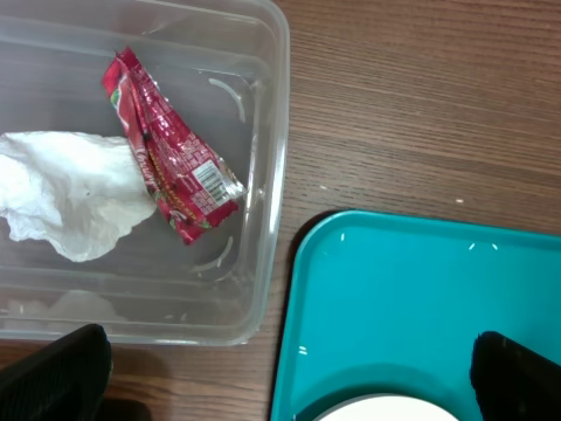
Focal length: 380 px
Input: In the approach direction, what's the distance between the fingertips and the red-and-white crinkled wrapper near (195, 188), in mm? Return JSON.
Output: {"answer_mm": 187}
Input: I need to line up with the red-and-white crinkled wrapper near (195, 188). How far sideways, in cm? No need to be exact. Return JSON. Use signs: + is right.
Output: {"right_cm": -7}
